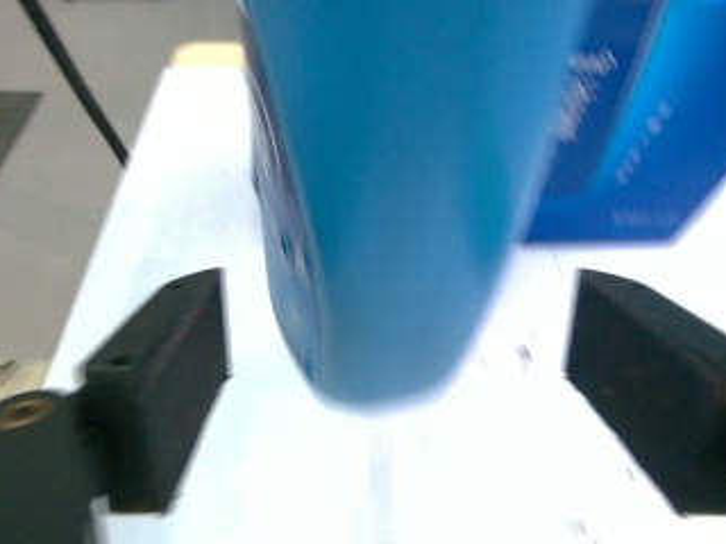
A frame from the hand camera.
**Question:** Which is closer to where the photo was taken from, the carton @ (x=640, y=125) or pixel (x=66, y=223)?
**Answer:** the carton @ (x=640, y=125)

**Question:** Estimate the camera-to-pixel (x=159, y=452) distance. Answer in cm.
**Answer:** 7.1 centimetres

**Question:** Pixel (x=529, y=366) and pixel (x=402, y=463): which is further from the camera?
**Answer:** pixel (x=529, y=366)

